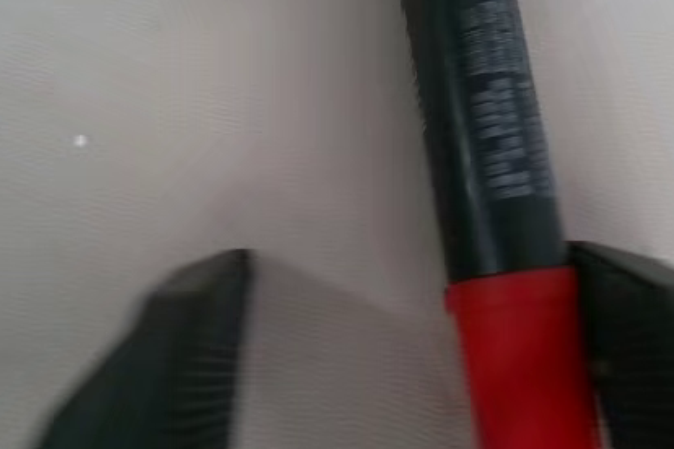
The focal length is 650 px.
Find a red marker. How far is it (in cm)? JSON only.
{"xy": [494, 173], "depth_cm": 8.8}
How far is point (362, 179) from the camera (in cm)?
10.2
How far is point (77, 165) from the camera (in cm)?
10.0
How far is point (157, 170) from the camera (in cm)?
10.0
